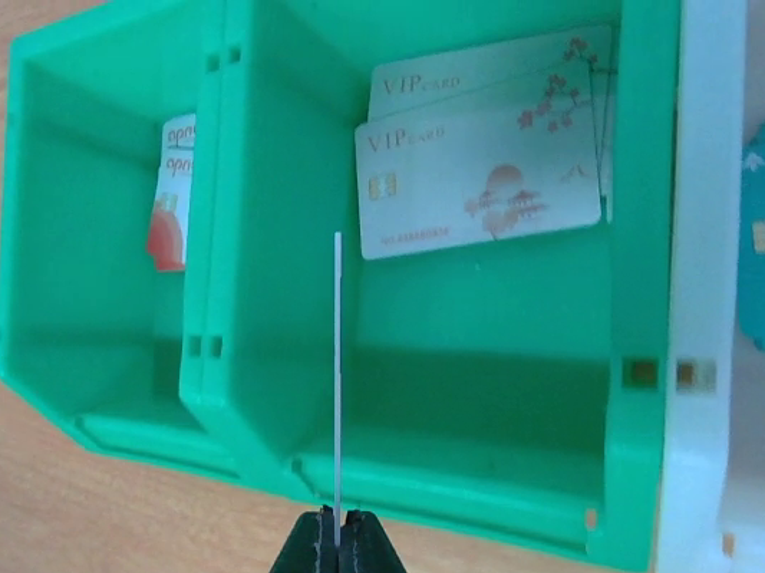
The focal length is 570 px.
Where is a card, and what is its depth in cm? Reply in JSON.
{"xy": [485, 175], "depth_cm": 19.7}
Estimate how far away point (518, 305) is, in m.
0.200
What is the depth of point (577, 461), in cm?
18.0
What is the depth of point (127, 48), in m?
0.219
